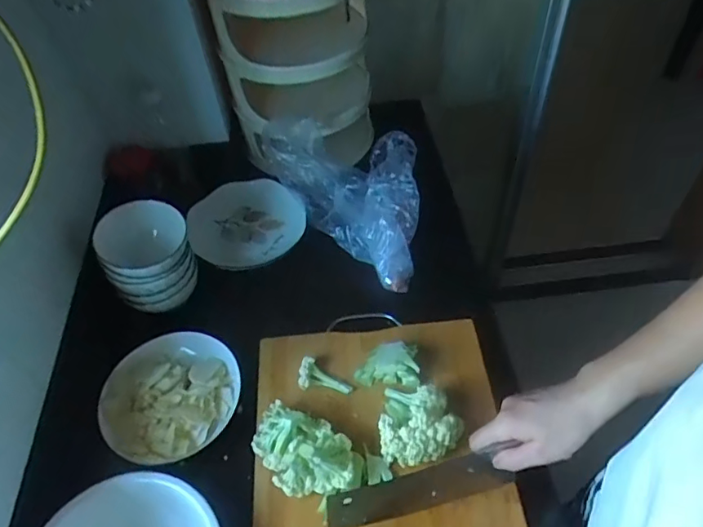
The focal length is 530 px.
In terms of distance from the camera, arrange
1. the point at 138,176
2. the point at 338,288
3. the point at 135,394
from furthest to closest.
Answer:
the point at 338,288 > the point at 138,176 > the point at 135,394

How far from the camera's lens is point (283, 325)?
98.8 centimetres

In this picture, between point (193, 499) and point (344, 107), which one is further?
point (344, 107)

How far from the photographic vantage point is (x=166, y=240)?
715 mm

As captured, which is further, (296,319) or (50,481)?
(296,319)

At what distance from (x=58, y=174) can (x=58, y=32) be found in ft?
0.602

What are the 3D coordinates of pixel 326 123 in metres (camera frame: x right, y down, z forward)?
(-0.043, -0.238, 0.907)

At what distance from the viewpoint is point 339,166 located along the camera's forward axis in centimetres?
85.6

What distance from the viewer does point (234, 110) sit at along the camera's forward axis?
0.867m

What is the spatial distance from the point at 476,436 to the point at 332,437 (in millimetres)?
161

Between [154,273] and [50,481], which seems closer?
[50,481]

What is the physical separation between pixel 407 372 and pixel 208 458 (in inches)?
9.98

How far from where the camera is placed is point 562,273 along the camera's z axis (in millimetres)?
1202

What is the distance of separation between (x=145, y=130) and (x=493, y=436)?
65.7 centimetres

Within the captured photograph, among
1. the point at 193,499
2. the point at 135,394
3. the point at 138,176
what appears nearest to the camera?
the point at 193,499

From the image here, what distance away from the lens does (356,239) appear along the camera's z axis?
2.563 ft

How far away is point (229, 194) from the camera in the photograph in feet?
2.888

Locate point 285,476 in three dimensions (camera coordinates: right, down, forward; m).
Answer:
(-0.071, 0.228, 0.570)

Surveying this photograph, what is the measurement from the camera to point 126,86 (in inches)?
30.16

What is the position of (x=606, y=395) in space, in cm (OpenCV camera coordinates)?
(21.7, 11.2, 45.3)

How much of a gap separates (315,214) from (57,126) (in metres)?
0.377

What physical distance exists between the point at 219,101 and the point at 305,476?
571 mm

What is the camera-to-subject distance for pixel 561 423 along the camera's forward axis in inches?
18.41
